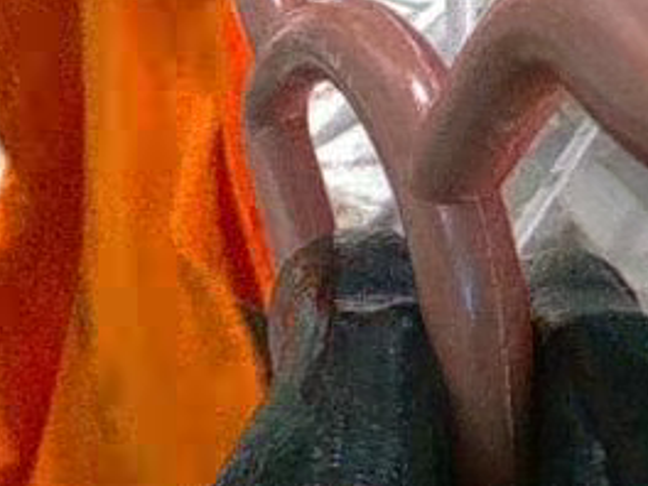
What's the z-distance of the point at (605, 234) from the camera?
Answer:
It's roughly 110.8 centimeters from the lens.
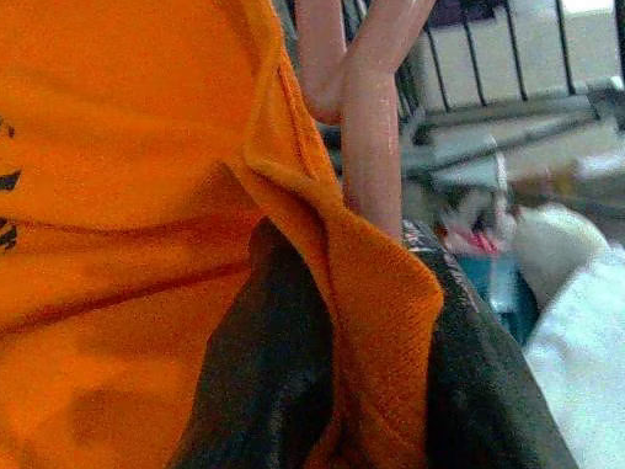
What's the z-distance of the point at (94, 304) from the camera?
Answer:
It's roughly 11.5 centimeters from the lens.
